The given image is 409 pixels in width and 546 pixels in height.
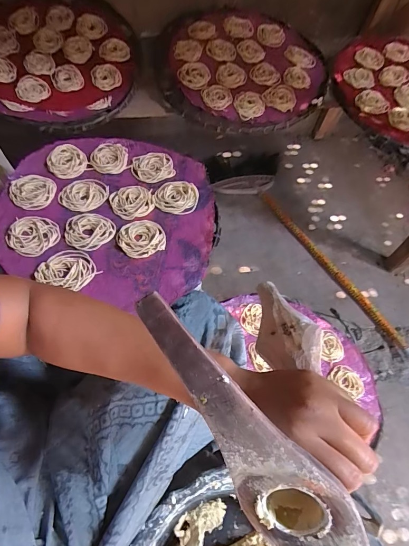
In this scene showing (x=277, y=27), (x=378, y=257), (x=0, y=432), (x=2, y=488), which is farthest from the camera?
(x=378, y=257)

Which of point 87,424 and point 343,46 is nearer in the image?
point 87,424

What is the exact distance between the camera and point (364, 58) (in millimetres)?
933

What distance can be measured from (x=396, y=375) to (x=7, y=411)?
2.898ft

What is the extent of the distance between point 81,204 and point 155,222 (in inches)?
4.75

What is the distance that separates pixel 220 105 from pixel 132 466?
737mm

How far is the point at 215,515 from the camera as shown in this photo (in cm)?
54.9

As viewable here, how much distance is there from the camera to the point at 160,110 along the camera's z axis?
0.77m

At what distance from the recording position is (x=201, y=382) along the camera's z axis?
0.611ft

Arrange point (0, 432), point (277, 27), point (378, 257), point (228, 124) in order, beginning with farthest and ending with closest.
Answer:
point (378, 257), point (277, 27), point (228, 124), point (0, 432)

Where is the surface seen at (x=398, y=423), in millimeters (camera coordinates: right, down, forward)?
(450, 357, 757)

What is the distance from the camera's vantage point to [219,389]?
0.18 m

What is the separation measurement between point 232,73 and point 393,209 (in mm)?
731

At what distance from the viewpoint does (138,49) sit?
0.82 meters

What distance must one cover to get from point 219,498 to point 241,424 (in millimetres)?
517

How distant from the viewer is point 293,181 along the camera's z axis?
123.7cm

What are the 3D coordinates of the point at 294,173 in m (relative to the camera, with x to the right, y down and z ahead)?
(0.311, -0.337, 1.267)

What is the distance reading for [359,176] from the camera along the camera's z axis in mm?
1310

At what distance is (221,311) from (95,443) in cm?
22.9

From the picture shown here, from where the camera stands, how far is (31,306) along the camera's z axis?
28.9 centimetres

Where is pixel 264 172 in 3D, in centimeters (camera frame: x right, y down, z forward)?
(19.7, -33.3, 122.7)

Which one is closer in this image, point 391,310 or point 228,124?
point 228,124

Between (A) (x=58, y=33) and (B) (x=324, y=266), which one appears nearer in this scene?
(A) (x=58, y=33)
